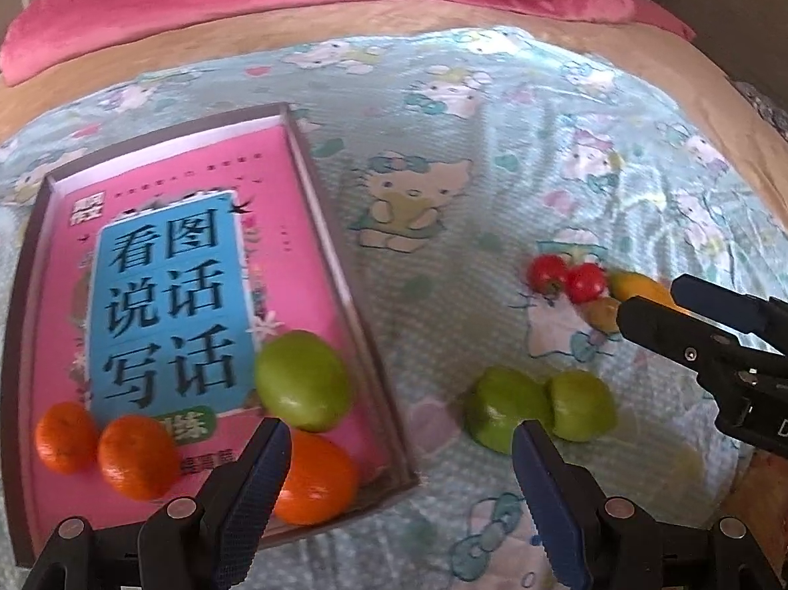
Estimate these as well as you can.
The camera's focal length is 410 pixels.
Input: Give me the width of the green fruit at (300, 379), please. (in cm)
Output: Approx. 4.3 centimeters
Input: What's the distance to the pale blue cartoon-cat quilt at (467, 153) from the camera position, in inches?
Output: Approx. 13.7 inches
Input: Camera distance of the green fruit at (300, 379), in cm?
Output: Approx. 17.7 centimeters
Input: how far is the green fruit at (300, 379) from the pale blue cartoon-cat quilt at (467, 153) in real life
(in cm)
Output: Approx. 26.6 centimeters
